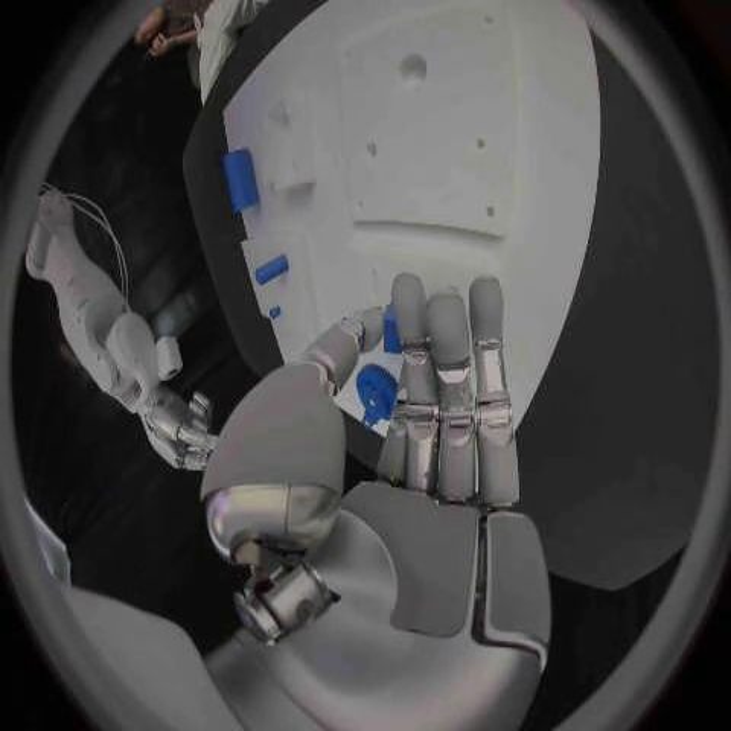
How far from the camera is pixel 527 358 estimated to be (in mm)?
124

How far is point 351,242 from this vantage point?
156 millimetres

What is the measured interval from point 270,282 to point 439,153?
21.7 centimetres

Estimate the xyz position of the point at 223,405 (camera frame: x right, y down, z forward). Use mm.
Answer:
(-798, 171, 967)

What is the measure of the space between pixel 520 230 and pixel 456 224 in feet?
0.13

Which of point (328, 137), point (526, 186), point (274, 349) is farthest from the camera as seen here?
point (274, 349)

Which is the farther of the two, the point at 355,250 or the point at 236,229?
the point at 236,229

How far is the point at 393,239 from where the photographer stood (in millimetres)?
139

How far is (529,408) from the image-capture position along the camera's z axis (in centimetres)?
14.8

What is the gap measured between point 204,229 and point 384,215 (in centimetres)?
42.0

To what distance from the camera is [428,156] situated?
0.10m

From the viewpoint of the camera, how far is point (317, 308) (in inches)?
8.57

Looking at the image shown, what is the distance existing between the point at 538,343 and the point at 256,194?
29.3cm

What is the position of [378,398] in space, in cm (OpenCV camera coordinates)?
(0.9, 2.6, 21.1)

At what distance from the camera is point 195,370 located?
108.9 cm

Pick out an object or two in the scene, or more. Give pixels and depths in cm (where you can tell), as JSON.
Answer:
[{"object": "small blue peg", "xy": [271, 270], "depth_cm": 18.9}, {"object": "board", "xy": [503, 124]}]

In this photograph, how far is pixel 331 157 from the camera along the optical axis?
13.0 centimetres

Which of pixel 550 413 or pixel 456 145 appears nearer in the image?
pixel 456 145
